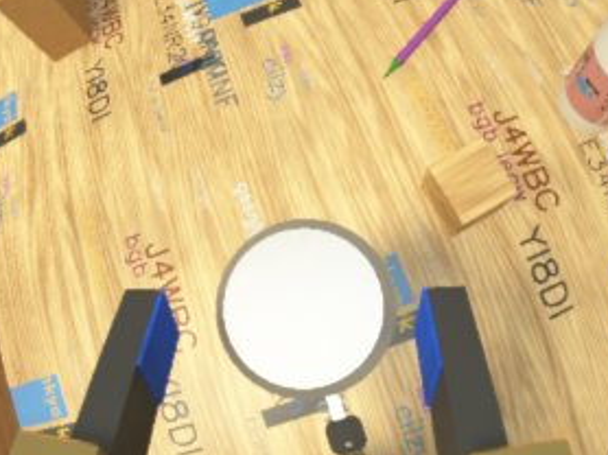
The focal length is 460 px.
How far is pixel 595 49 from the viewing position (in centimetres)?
20.4

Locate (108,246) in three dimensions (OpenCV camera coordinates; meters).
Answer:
(-0.128, 0.013, 0.285)

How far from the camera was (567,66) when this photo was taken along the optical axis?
0.887ft

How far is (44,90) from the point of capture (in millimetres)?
323

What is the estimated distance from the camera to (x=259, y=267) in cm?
13.1

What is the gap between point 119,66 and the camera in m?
0.32

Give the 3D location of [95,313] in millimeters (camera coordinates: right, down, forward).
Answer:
(-136, 56, 277)

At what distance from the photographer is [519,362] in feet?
0.78

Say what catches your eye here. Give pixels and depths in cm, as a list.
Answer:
- block [466,187]: 22.7 cm
- pen [438,14]: 28.3 cm
- key [344,429]: 23.9 cm
- can [305,309]: 12.7 cm

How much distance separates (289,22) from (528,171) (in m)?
0.19

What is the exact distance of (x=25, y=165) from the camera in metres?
0.31

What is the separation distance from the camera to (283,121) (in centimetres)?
28.7
